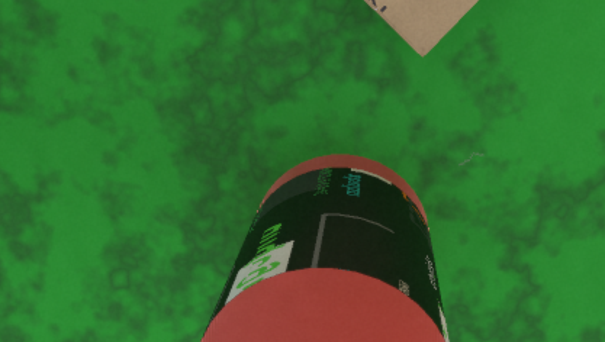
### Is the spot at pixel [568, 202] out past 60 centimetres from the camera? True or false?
False.

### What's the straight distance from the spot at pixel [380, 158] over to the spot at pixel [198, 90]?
Approximately 5.8 centimetres.

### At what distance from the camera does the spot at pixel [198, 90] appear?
Approximately 24.6 centimetres.

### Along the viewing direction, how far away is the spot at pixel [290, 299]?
Approximately 14.9 centimetres.

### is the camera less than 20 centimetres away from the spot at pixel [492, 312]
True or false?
False.

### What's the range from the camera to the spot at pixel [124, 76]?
Approximately 24.7 centimetres.

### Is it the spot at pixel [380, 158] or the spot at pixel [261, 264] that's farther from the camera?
The spot at pixel [380, 158].

